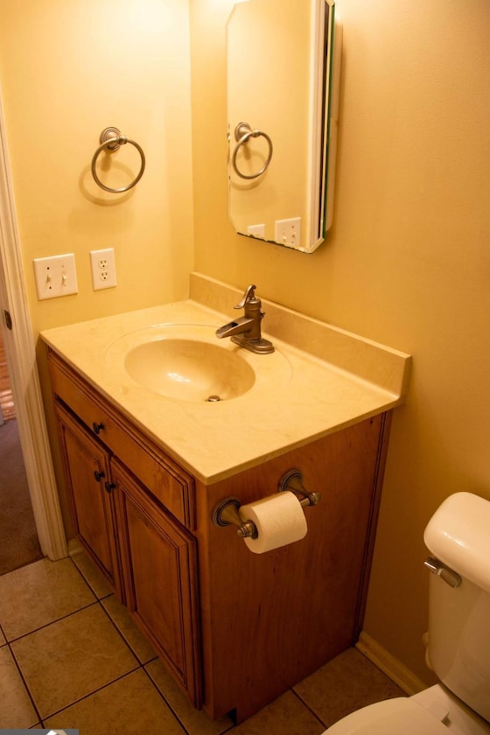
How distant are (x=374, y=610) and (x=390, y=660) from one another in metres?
0.13

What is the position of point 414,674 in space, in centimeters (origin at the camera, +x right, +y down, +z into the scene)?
(44, 80, 152)

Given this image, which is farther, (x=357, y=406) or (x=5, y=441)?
(x=5, y=441)

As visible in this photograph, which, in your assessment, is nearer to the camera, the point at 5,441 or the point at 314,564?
the point at 314,564

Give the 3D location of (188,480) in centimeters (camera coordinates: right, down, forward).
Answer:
(-11, 22, 111)

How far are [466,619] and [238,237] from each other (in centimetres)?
111

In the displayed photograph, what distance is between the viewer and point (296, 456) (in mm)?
1199

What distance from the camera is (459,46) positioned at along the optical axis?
1011 millimetres

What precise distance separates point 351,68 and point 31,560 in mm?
1773

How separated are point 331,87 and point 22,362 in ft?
3.65

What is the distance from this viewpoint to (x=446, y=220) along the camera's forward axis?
1.12 meters

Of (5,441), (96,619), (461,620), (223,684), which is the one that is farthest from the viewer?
(5,441)

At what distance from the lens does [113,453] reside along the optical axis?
1.43 meters

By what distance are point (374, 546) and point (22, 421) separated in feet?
3.60

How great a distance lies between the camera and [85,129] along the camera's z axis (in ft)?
5.01

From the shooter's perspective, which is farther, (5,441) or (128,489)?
(5,441)

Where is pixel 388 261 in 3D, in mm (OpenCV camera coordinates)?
(318, -235, 1258)

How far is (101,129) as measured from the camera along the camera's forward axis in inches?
61.0

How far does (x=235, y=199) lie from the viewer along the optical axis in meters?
1.60

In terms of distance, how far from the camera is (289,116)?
1380mm

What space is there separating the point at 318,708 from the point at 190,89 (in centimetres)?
175

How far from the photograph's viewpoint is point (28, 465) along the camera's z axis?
1.81 meters

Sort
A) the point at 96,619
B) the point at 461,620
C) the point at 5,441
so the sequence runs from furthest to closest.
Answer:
the point at 5,441
the point at 96,619
the point at 461,620
